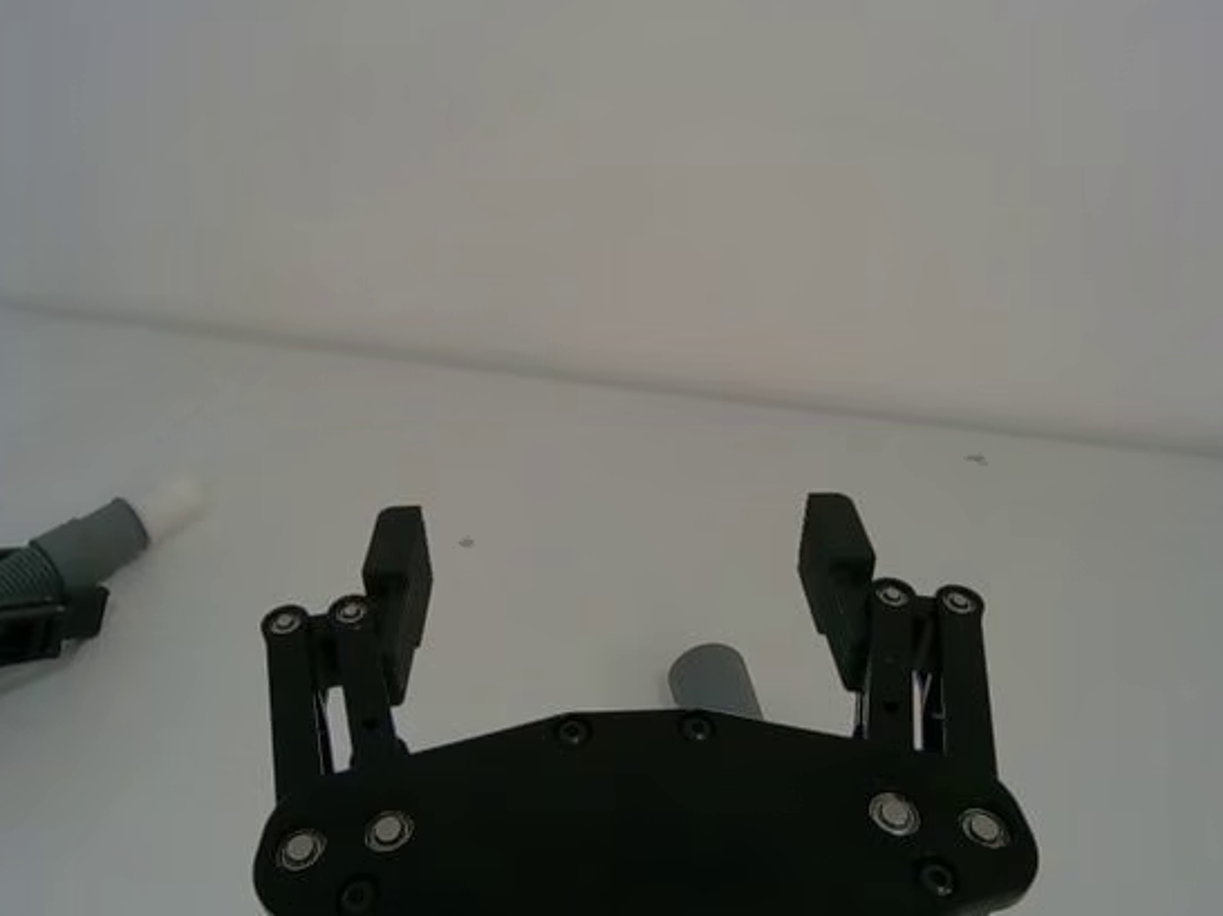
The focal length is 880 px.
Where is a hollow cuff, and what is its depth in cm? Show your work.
Location: (711, 677)
Opposite edges: (668, 680), (751, 680)
Span in pixels = 751 − 668 = 83 px
Physical span ≈ 2.9 cm
Depth = focal length × physical span ÷ span in pixels = 880 × 2.9 ÷ 83 = 30.7 cm
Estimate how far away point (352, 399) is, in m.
0.469
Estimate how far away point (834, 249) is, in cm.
43.8
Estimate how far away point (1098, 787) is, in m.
0.291
